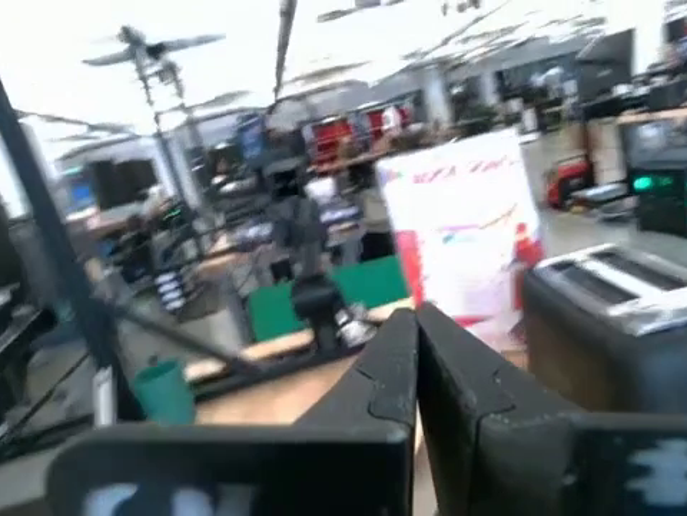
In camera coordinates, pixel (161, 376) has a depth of 741mm.
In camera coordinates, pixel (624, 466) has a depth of 33mm.
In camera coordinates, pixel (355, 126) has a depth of 4810mm.
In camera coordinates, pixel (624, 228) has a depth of 3458mm.
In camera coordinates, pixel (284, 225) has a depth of 628mm.
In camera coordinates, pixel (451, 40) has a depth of 4555mm.
